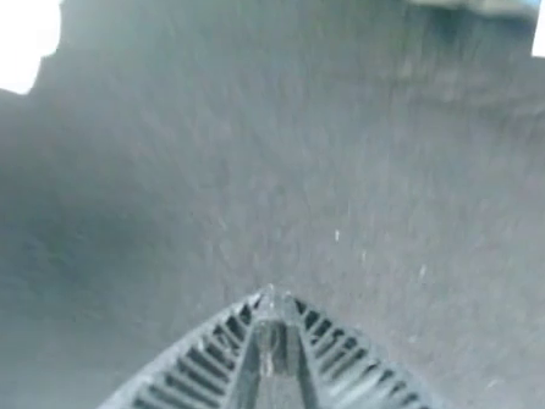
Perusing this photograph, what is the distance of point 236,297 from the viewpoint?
18.9 cm

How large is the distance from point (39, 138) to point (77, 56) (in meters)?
0.031

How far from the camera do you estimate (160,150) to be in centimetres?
19.5

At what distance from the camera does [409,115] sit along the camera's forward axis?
208mm

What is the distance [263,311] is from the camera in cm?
11.8

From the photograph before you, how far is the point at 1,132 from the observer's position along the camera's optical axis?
189mm

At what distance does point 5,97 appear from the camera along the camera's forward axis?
0.191 meters

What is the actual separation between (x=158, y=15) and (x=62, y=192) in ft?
0.230

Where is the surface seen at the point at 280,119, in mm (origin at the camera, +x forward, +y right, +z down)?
(202, 3, -31)

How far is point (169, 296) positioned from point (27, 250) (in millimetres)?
46

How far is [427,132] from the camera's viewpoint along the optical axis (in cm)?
20.8

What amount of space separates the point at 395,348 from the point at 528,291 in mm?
58

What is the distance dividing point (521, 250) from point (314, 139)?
0.090 m

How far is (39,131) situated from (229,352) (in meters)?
0.120

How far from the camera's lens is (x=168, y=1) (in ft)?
0.667

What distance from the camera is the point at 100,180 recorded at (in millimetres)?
191

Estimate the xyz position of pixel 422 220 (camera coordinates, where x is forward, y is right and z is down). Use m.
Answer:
(0.202, 0.056, 0.006)

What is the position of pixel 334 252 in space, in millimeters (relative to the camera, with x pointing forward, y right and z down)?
(196, 22, 17)
